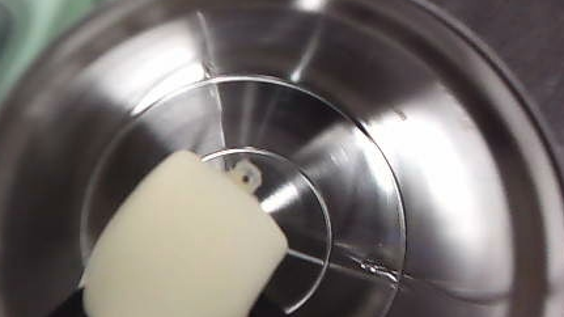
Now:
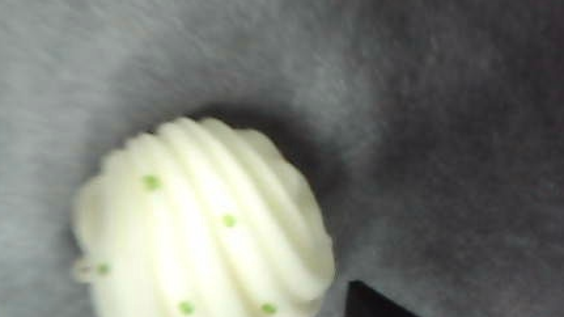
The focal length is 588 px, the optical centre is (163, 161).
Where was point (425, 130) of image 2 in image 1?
out of view
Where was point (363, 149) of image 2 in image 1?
out of view
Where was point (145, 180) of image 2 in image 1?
out of view
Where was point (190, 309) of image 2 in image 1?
out of view
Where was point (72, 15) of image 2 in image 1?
out of view
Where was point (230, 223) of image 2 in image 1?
out of view
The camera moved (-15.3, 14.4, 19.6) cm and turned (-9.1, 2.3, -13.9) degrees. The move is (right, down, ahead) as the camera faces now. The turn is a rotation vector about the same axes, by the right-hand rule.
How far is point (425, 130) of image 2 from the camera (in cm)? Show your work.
Same point in image 1: out of view, so can't triangulate
Estimated depth ≈ 13.3 cm
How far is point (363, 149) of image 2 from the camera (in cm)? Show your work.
Same point in image 1: out of view, so can't triangulate
Estimated depth ≈ 13.5 cm
